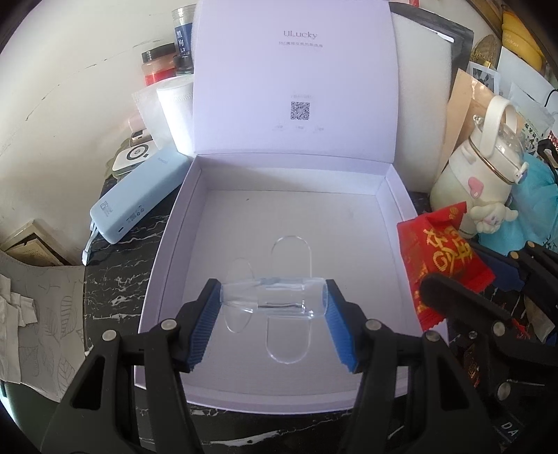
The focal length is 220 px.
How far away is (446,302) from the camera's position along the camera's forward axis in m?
0.069

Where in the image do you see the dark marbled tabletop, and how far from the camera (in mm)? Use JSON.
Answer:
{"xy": [118, 279], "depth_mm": 190}

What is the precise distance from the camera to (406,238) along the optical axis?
107 millimetres

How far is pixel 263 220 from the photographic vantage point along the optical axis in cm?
23.1

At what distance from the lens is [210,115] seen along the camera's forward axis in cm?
19.7

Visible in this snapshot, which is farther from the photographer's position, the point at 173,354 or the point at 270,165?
the point at 270,165

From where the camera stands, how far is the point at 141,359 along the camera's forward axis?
0.196 ft

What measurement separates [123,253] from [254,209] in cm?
16.8

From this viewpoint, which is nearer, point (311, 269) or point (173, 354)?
point (173, 354)

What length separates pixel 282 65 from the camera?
172mm

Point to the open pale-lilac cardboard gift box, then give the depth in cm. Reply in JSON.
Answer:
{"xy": [167, 244], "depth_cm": 16.3}

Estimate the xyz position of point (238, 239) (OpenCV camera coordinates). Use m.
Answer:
(-0.035, 0.015, 0.218)

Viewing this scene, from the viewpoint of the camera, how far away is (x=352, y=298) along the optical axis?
181 mm

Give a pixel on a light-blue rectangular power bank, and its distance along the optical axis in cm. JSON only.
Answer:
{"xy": [132, 206], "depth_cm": 21.6}

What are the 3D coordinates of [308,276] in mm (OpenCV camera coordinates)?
(34, 49, 195)

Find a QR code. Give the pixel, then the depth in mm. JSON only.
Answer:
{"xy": [300, 110], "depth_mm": 192}

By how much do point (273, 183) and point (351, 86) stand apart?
5.62 inches

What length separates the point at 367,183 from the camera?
235mm

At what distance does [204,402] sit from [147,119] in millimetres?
344

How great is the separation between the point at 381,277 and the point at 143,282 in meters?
0.246

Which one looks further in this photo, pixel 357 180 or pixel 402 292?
pixel 357 180
